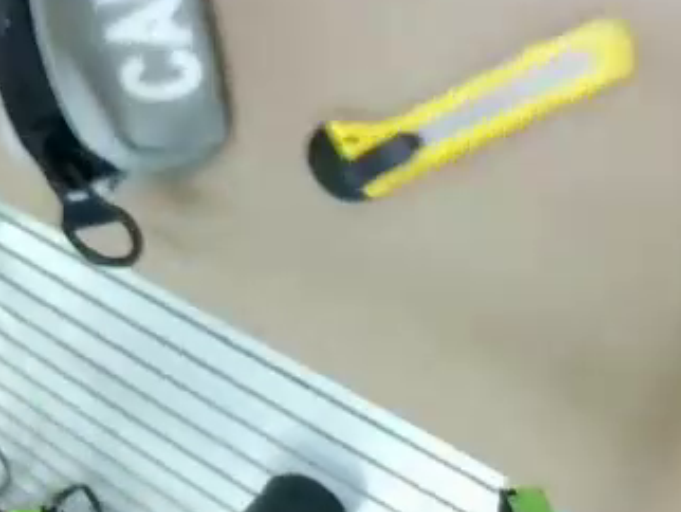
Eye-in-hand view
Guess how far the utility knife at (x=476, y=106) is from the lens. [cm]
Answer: About 30.5 centimetres
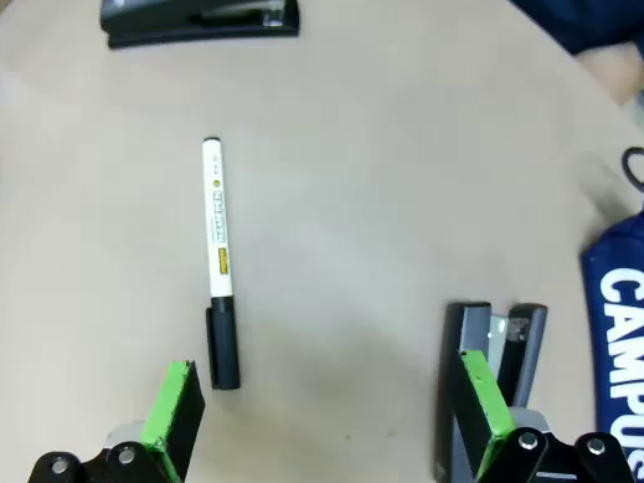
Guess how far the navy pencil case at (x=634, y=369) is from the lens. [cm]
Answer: About 24.8 centimetres
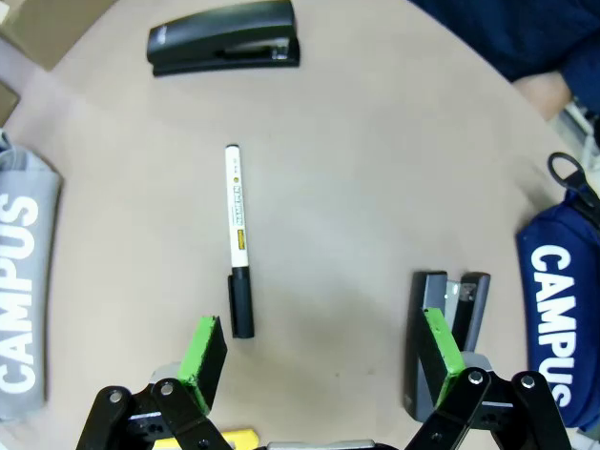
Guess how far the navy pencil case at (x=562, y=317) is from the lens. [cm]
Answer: About 23.5 centimetres
